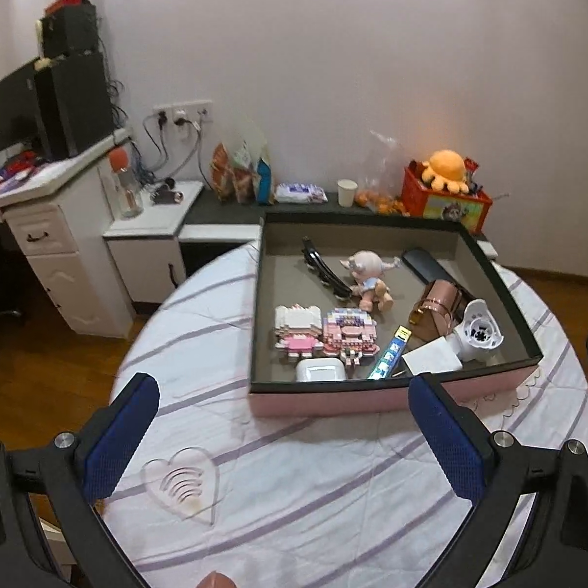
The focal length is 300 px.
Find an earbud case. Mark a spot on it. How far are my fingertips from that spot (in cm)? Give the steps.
Where the fingertips would meet: at (280, 367), depth ≈ 13.1 cm
Earbud case: at (320, 370), depth ≈ 24.9 cm
Forward = object depth − fingertip depth = 24.9 − 13.1 = 11.8 cm
Right of the fingertips ≈ 3.3 cm
Down from the fingertips ≈ 3.5 cm
Distance = √(forward² + right² + down²) = √(11.8² + 3.3² + 3.5²) = 12.7 cm
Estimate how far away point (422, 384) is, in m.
0.096
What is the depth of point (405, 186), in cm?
109.3
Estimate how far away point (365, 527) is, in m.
0.168
